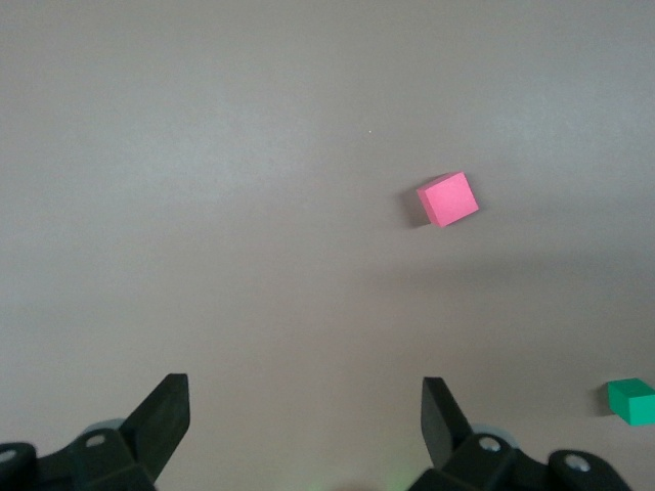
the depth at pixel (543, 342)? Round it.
65 centimetres.
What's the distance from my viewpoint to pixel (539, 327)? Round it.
65 centimetres.
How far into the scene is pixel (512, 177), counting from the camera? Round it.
61 centimetres.
